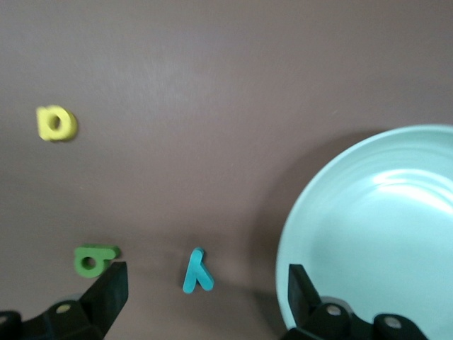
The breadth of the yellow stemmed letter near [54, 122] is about 29 millimeters.
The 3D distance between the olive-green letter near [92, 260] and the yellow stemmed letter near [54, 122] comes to 113 millimeters.
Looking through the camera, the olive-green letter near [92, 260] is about 218 millimeters away.
